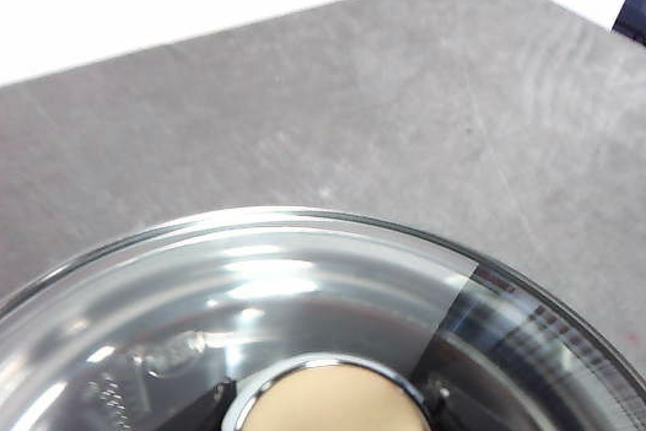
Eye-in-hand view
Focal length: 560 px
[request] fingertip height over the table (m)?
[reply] I'd estimate 0.197 m.
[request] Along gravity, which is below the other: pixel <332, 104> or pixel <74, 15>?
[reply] It's pixel <332, 104>.
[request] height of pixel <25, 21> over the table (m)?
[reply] Its height is 0.047 m.
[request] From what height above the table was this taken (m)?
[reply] It's 0.315 m up.
